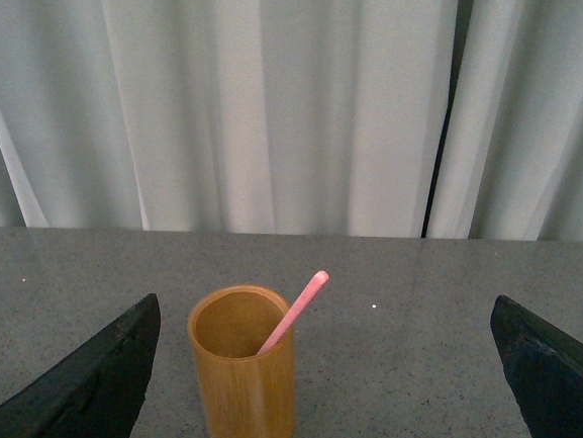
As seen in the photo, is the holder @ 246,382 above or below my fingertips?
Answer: Below
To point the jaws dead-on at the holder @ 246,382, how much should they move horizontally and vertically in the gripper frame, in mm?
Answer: Left 37 mm, then down 177 mm
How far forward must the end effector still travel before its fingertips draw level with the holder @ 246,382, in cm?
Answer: 11.2 cm
